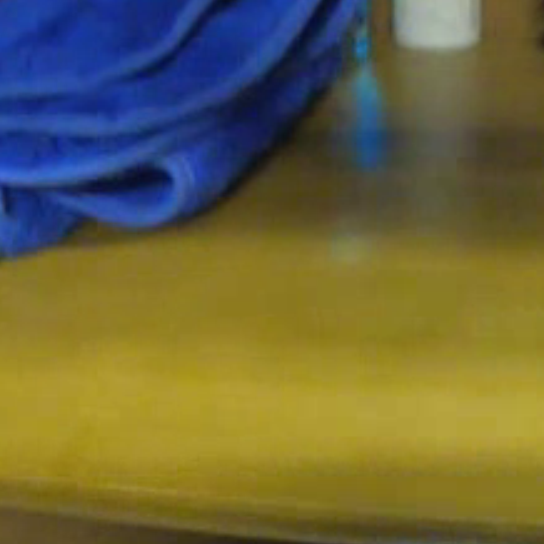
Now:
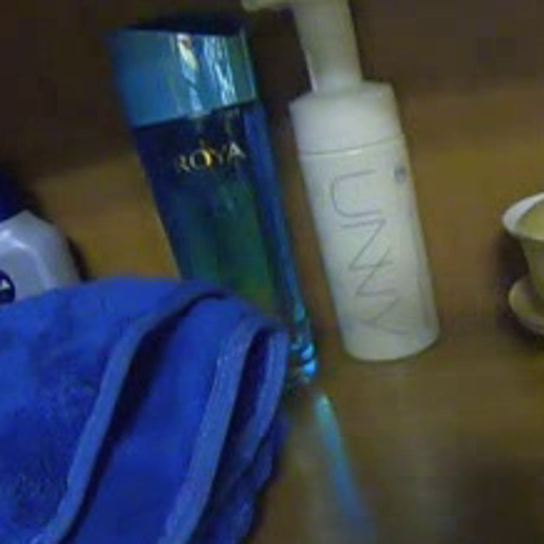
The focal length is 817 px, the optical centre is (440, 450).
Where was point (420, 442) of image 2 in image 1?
[446, 107]
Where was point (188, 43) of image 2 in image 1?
out of view
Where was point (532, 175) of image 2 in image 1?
out of view
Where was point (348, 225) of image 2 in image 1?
out of view
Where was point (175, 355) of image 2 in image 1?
out of view
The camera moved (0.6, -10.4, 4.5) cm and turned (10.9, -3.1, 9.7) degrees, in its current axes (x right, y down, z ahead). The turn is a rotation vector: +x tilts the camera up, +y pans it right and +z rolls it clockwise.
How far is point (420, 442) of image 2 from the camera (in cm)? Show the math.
Same point in image 1: (446, 107)
Lens distortion: too large to triangulate
Estimated depth ≈ 29.6 cm
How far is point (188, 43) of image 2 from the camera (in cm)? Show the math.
Same point in image 1: out of view, so can't triangulate
Estimated depth ≈ 25.0 cm
